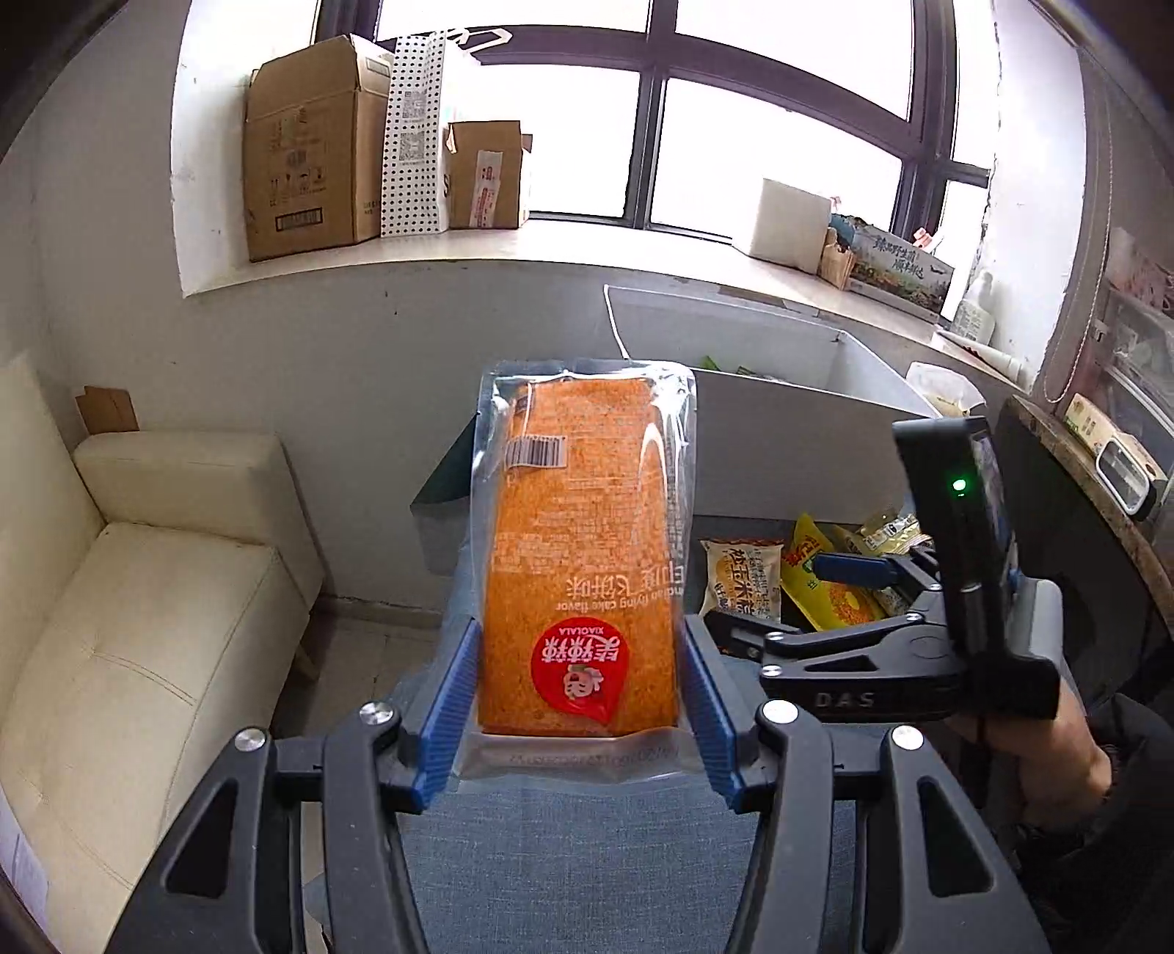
Looking at the image, the yellow pouch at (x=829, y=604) is positioned relative to the box at (x=332, y=157) in this vertical direction: down.
the on-screen vertical direction for getting the box at (x=332, y=157) to the orange cake packet is down
Moving the orange cake packet over to the box at (x=332, y=157) requires a horizontal shift in the frame to the left.
In this photo, the way the yellow pouch must go, left or right, to reach the box at (x=332, y=157) is left.
